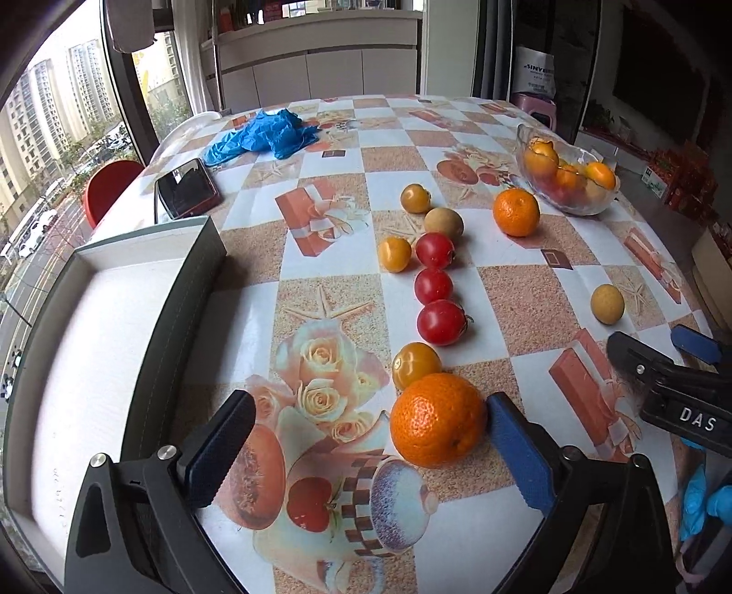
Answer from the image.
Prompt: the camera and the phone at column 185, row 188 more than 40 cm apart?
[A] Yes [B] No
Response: [B] No

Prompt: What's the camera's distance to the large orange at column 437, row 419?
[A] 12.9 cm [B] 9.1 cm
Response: [B] 9.1 cm

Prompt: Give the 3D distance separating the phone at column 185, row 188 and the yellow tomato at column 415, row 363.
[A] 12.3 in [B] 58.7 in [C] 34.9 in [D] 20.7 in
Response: [A] 12.3 in

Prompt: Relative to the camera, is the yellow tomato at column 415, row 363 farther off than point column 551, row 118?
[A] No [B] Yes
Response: [A] No

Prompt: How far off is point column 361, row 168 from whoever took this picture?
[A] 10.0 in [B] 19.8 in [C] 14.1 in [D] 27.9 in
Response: [A] 10.0 in

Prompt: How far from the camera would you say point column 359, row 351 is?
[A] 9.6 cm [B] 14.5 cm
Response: [B] 14.5 cm

